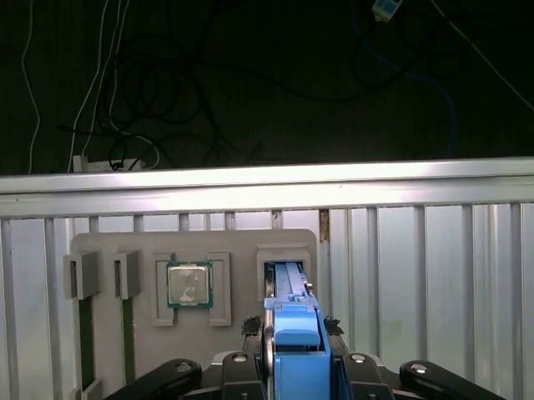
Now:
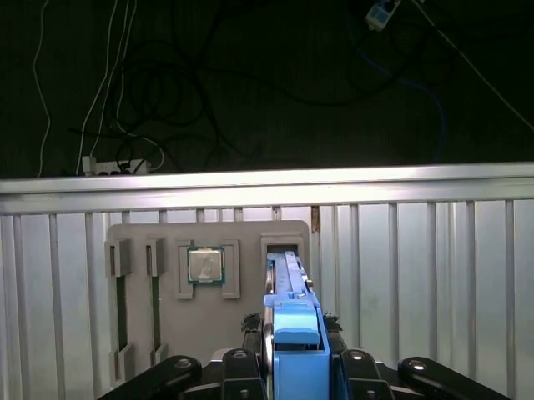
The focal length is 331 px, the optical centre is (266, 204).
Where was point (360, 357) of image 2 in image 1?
on the gripper
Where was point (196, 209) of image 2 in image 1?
[179, 214]
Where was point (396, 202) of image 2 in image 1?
[423, 205]
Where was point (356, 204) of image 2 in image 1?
[374, 207]
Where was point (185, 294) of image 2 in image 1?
[164, 320]
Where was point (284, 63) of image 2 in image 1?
[285, 57]
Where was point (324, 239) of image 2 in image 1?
[336, 250]
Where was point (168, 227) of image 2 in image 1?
[145, 236]
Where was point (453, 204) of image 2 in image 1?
[494, 207]
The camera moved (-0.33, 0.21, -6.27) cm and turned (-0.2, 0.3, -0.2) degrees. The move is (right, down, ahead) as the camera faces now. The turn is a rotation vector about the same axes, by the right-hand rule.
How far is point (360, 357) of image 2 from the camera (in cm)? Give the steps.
Same point in image 1: it moves with the camera, so can't triangulate
Depth ≈ 11.1 cm
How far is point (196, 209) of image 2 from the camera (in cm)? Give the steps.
Same point in image 1: (179, 214)
Lens distortion: small
With the camera's turn undone = (179, 214) rotated by (0.2, -0.3, 0.2) degrees = (177, 213)
Parallax in x = 177 - 196 = -19 px
Pixels from centre = 177 - 266 = -89 px
Depth = (focal length × move right - pixels from centre × move ahead) / parallax = (331 × (-0.33) - (-89) × (-6.27)) / (-19) = (-109.23 - 558.03) / (-19) = -667.26 / (-19) = 35.1 cm
